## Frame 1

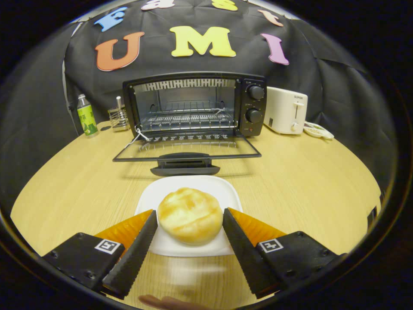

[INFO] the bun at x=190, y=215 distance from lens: 13 cm
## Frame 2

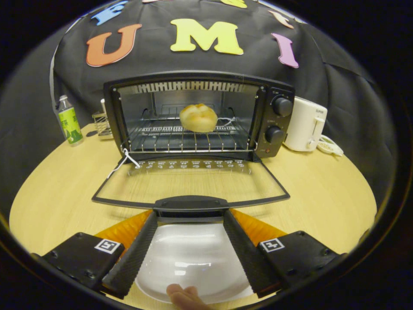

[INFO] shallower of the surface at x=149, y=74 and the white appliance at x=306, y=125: The surface at x=149, y=74
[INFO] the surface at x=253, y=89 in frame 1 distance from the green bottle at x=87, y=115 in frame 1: 54 cm
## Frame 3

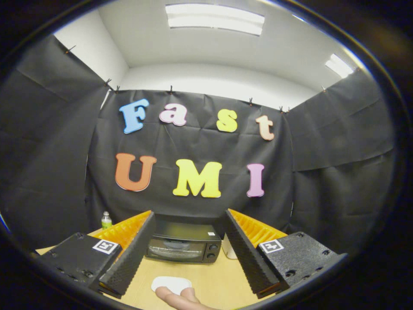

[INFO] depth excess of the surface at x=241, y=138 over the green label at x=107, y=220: 71 cm
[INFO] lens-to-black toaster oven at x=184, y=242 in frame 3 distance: 46 cm
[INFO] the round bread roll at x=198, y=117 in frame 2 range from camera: 22 cm
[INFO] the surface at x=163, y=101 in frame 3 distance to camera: 120 cm
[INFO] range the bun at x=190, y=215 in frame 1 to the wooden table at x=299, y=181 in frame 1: 22 cm
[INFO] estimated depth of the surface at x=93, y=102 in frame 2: 46 cm
